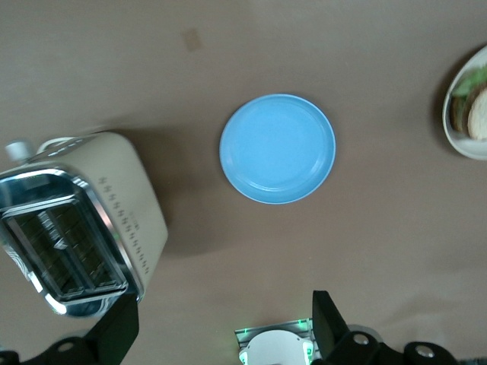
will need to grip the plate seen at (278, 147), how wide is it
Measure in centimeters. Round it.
About 20 centimeters
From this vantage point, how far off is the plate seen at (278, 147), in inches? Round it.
About 21 inches
